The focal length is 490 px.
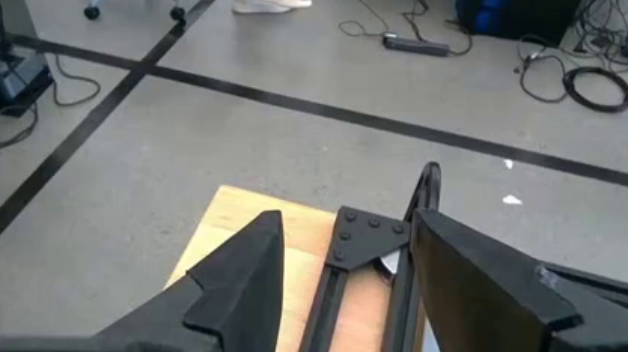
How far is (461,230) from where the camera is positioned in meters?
0.092

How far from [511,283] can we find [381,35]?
2.223 m

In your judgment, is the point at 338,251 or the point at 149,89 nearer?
the point at 338,251

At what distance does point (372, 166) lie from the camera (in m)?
1.644

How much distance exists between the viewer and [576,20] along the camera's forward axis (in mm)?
2299

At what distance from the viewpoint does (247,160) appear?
162.2 centimetres

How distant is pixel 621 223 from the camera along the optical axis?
1.550 meters

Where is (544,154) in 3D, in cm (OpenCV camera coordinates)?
(81.2, -7.8, 174.0)

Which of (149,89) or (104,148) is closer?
(104,148)

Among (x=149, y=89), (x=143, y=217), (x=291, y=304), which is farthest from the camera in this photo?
(x=149, y=89)

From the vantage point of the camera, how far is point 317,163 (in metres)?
1.632

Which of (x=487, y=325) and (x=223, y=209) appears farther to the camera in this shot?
(x=223, y=209)

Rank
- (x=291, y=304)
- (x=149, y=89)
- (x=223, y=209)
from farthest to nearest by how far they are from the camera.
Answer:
(x=149, y=89), (x=223, y=209), (x=291, y=304)

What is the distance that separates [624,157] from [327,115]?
106.7cm

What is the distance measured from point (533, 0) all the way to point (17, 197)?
211.7 cm

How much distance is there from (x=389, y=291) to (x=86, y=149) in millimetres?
1485

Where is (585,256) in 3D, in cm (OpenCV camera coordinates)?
(79.1, 23.4, 145.5)

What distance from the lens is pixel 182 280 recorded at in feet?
0.240

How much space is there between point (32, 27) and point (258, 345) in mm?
1961

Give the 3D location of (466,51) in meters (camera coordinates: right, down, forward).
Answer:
(0.669, -0.549, 2.144)

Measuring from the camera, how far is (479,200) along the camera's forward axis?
1.572 metres

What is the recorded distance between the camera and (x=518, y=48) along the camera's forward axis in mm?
2188

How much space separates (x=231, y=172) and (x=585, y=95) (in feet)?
4.774
